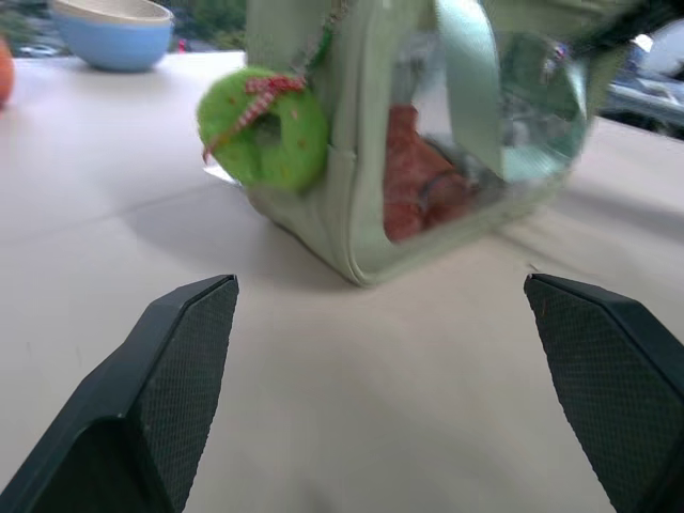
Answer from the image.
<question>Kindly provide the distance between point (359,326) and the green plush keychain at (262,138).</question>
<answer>Roughly 10.6 centimetres in a straight line.</answer>
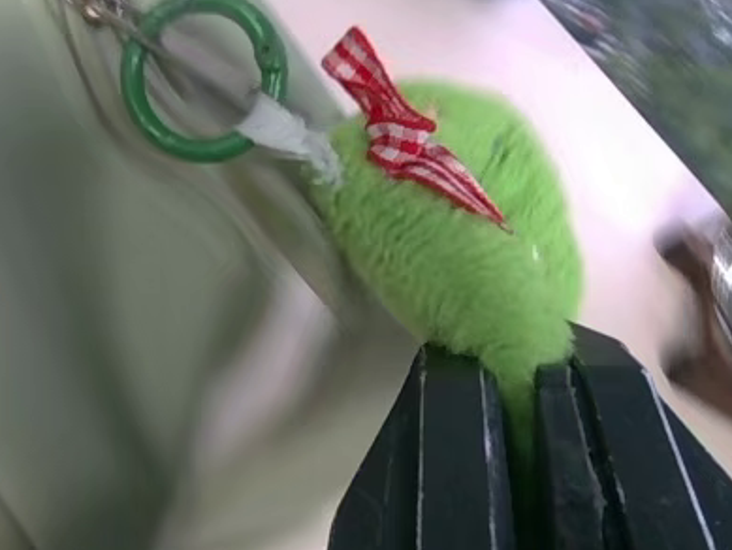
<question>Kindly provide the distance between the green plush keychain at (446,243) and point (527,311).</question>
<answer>Roughly 1.3 centimetres in a straight line.</answer>
